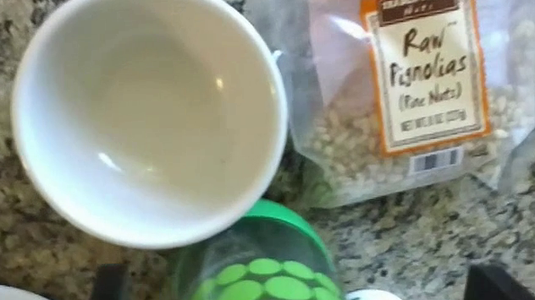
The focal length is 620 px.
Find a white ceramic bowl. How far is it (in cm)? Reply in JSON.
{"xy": [150, 114], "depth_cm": 34.9}
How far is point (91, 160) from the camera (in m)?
0.347
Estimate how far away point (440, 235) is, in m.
0.387
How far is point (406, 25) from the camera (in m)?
0.312
